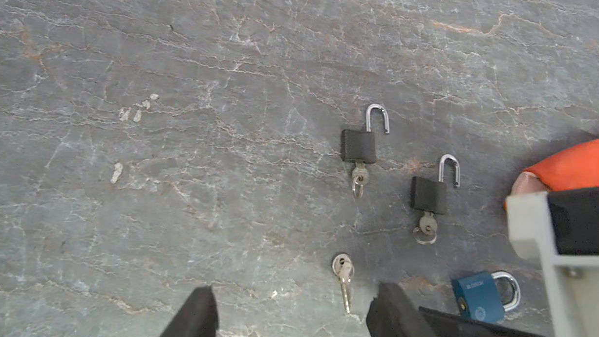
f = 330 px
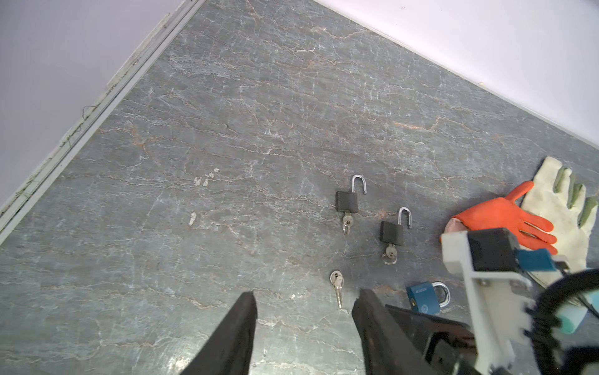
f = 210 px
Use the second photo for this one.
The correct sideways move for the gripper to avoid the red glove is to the left.
